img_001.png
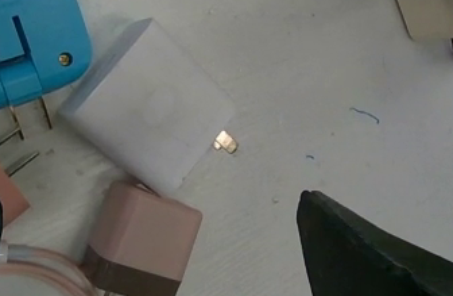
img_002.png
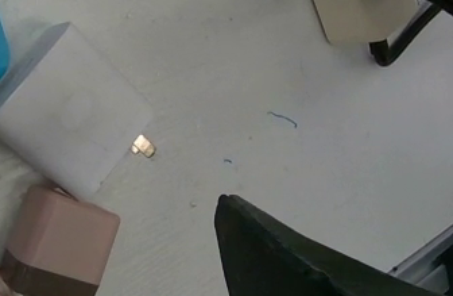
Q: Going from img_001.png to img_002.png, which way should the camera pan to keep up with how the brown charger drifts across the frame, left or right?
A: left
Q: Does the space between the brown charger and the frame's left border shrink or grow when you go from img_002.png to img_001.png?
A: grow
